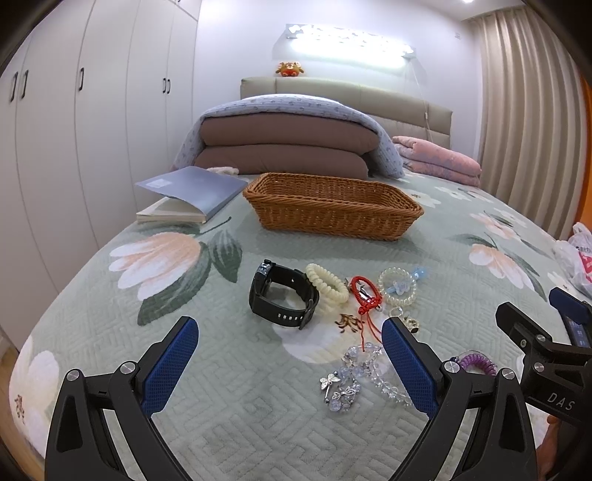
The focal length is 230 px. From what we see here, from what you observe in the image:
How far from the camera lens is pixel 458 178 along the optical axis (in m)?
1.158

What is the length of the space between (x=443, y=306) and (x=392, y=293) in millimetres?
68

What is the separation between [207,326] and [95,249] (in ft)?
3.696

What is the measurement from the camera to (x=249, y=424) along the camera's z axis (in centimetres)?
12.1

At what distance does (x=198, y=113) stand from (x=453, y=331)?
2.255 metres

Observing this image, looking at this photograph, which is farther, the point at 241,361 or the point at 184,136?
the point at 184,136

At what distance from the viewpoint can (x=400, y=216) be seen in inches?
12.11

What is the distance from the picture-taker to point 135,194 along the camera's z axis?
114.1 cm

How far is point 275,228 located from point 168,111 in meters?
1.666

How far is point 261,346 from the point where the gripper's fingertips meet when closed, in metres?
0.071

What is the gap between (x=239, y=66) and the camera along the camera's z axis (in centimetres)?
146.0

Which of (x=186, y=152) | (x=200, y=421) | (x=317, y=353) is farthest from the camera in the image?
(x=186, y=152)

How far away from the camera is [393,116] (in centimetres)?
149.9

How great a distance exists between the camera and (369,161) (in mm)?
837

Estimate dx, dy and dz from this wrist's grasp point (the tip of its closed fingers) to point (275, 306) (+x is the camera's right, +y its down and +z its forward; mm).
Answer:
(-13, 10, 58)

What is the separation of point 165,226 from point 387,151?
770 mm

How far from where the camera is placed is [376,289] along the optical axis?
0.251 metres

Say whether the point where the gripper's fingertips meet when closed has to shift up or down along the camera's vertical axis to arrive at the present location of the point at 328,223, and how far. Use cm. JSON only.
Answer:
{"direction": "up", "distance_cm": 8.0}

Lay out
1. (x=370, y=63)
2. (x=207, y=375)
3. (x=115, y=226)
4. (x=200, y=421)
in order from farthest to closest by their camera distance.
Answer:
(x=370, y=63), (x=115, y=226), (x=207, y=375), (x=200, y=421)

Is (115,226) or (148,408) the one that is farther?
(115,226)

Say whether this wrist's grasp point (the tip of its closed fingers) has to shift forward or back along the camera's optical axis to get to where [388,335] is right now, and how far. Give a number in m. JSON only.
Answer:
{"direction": "back", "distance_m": 0.028}

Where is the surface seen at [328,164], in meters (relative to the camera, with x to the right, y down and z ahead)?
(0.123, -0.297, 0.720)

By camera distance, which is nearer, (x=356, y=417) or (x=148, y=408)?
(x=148, y=408)

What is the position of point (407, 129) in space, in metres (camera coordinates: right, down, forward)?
(0.976, -1.040, 1.532)

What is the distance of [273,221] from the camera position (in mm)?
349

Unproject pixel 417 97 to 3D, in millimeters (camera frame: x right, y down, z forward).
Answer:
(1153, -1429, 1497)

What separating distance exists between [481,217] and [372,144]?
0.464 meters
